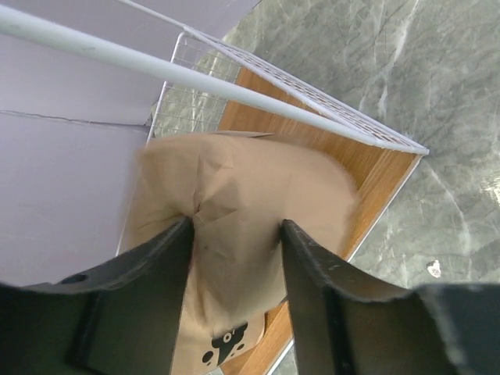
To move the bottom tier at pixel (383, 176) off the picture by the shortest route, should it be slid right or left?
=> right
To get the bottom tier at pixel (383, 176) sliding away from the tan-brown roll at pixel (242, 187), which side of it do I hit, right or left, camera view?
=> left
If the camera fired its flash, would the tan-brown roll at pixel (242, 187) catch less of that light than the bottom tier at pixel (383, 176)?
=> no
